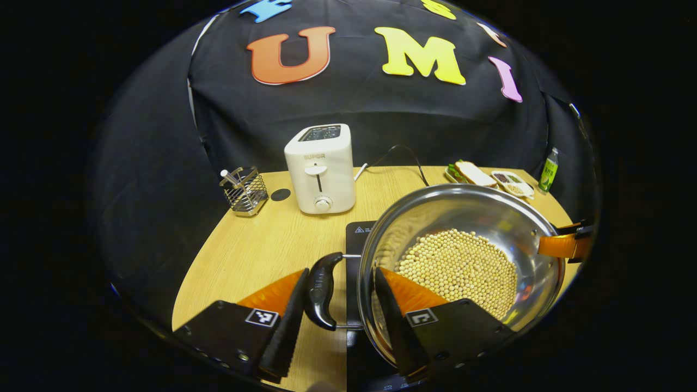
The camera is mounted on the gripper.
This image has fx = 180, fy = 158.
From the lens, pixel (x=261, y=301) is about 7.8 centimetres away.
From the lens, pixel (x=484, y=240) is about 17.3 centimetres away.
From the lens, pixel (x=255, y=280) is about 20.3 centimetres away.
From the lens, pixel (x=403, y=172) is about 48.1 centimetres away.
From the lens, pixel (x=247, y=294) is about 18.0 centimetres away.
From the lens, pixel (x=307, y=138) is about 29.7 centimetres away.
